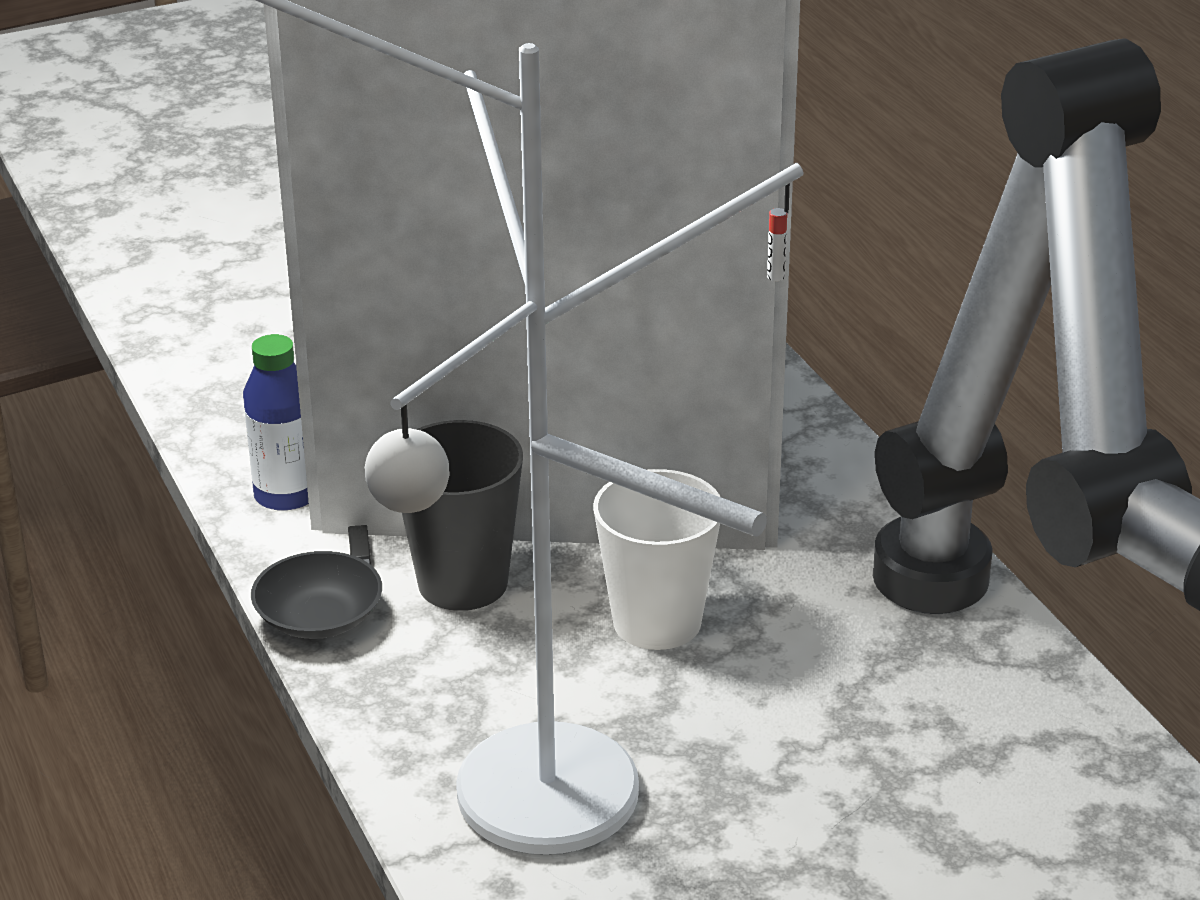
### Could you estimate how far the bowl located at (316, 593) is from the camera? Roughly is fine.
6 ft

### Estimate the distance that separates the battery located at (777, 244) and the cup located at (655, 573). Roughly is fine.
1 ft

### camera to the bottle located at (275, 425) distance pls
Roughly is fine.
6 ft

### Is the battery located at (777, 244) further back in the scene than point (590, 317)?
no

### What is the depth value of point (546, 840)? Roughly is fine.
5 ft

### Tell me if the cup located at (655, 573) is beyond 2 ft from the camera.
yes

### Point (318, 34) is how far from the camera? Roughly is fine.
5 ft

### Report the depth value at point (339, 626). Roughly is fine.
5 ft

